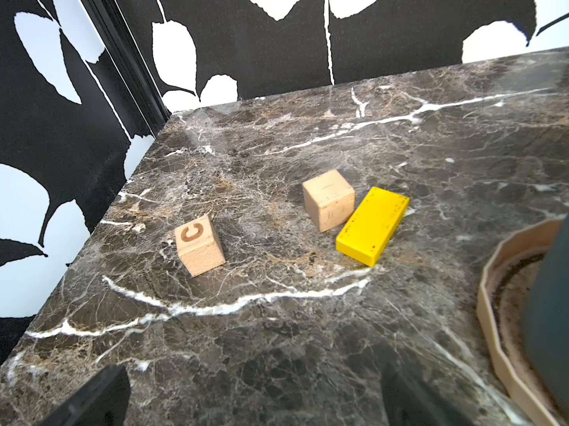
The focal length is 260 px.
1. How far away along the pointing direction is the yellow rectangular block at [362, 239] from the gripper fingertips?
~0.096 m
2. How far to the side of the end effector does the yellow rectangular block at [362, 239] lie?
Right: 0.076 m
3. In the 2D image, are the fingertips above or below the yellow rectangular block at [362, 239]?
Below
